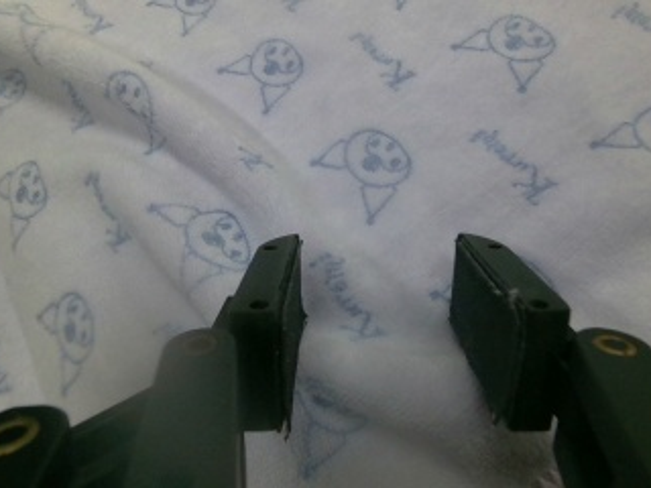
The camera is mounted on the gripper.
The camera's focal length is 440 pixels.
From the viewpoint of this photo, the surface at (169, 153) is 6.4in away.
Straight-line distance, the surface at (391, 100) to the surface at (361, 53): 1.1in.
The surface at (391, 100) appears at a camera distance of 6.0in.
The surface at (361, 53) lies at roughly 6.5in from the camera.
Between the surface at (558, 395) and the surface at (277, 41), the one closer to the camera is the surface at (558, 395).
